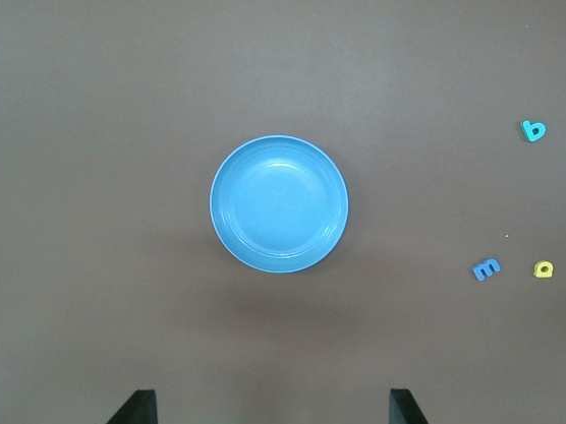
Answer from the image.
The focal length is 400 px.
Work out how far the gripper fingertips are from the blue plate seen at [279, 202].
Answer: 435 mm.
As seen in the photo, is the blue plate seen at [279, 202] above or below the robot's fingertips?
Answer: Above.
